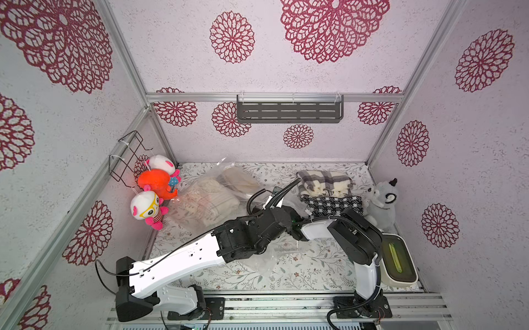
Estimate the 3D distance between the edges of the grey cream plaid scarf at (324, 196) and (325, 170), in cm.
15.6
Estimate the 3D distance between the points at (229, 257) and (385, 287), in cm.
71.0
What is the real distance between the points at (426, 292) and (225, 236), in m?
0.91
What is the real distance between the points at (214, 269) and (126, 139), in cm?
63.3
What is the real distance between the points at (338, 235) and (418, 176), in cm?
62.7
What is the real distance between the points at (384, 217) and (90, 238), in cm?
112.6
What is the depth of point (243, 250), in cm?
43.6
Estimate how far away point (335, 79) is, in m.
0.90
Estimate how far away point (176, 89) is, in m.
0.93
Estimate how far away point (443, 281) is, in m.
0.77
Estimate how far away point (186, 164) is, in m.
1.24
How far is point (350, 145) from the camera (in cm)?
118.6
